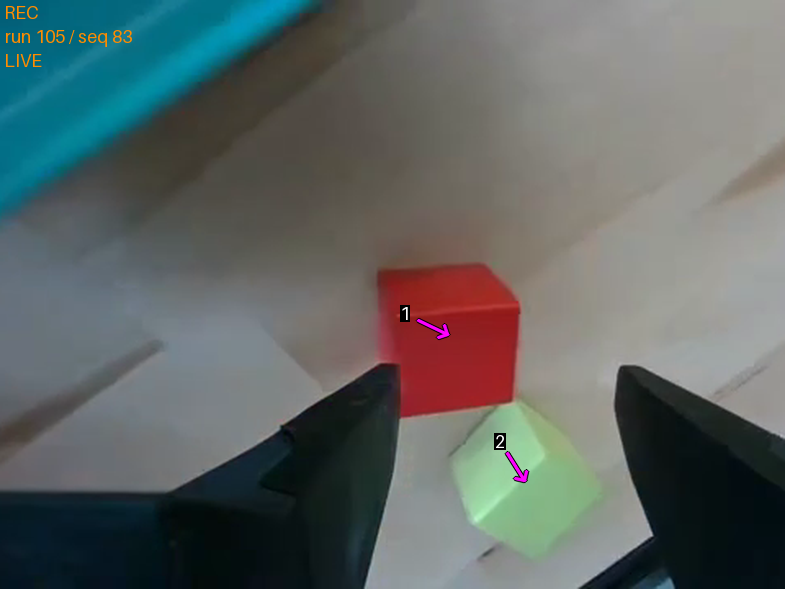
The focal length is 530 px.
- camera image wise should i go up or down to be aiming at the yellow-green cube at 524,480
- Move the hand down.
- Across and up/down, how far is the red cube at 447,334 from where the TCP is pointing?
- That's 1.5cm to the left and 0.5cm up.
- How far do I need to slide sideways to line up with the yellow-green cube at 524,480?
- My estimate is 0.5cm to the right.
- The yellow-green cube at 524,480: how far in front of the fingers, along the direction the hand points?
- About 2.3cm.
